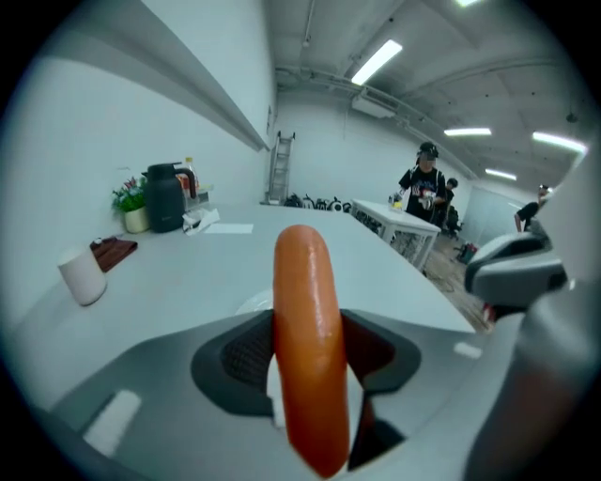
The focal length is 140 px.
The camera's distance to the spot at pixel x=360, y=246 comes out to 44.1 centimeters.
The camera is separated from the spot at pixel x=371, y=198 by 338.1 centimeters.
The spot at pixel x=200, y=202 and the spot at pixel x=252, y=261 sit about 60.1 centimeters from each other.
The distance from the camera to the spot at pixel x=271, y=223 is 52.5 centimeters.
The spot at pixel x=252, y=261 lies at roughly 30.3 centimeters from the camera.
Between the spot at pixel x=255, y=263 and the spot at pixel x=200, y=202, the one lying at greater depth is the spot at pixel x=200, y=202.
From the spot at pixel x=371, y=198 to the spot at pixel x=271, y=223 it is 358.4 centimeters.
